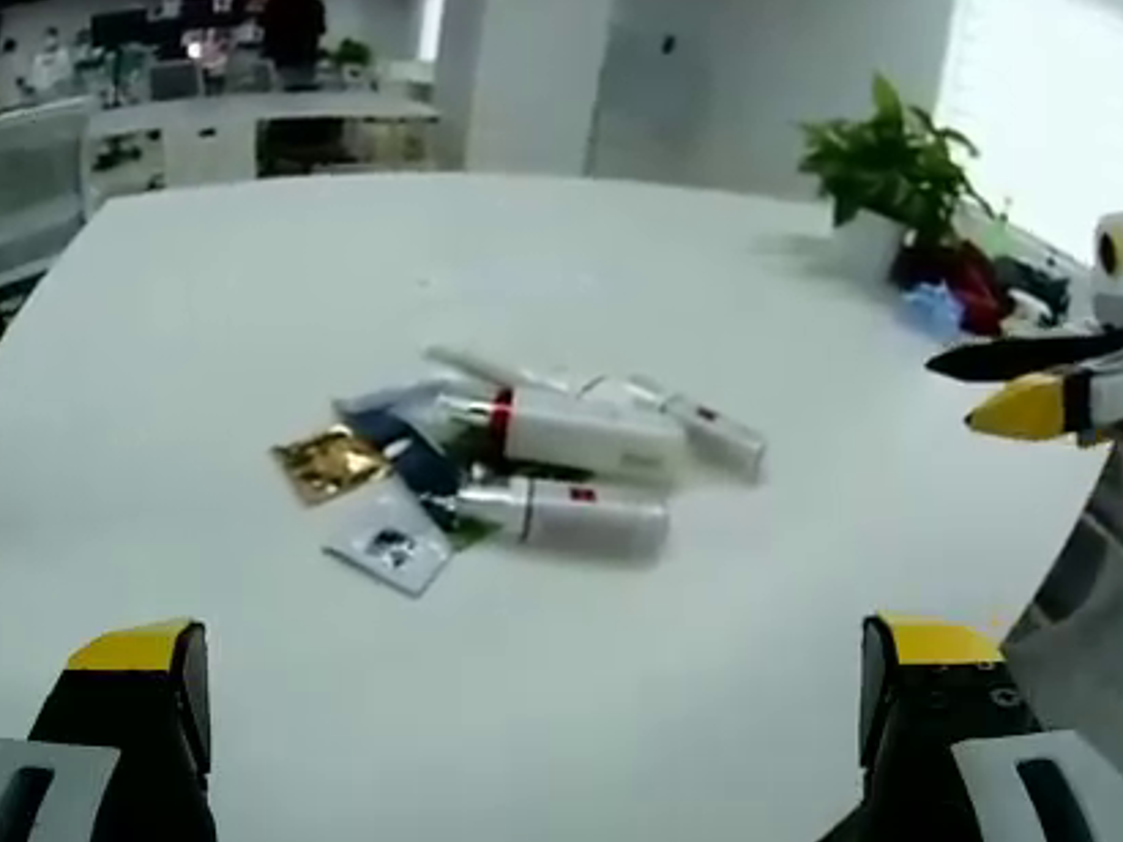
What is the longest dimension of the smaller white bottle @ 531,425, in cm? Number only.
16.2
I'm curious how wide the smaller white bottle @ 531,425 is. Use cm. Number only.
4.2
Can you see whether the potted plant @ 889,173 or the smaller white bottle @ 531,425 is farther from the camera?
potted plant
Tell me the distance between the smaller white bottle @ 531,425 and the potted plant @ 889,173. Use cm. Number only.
85.6
